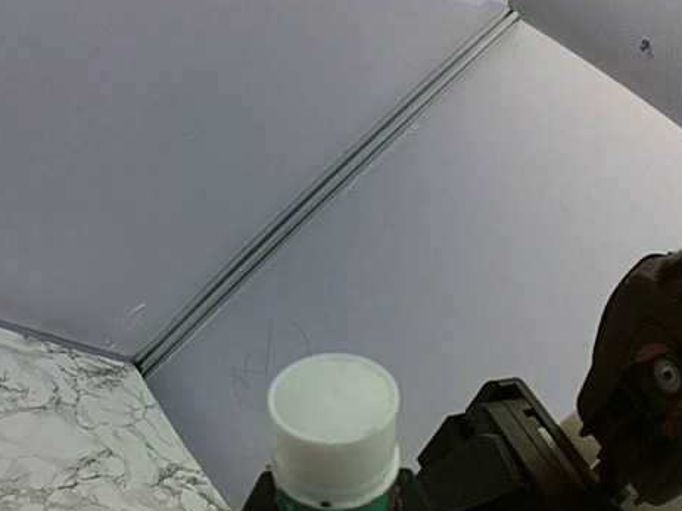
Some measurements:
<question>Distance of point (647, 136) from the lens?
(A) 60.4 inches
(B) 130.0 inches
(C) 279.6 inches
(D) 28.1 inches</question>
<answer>(D)</answer>
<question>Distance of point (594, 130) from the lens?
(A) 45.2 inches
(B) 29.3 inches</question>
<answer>(B)</answer>
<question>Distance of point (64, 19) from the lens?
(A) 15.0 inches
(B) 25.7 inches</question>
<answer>(A)</answer>
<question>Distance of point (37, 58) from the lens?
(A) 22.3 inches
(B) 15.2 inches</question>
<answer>(B)</answer>
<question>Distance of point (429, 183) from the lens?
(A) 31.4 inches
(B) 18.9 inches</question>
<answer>(A)</answer>
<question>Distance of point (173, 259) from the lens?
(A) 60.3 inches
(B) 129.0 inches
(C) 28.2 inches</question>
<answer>(C)</answer>
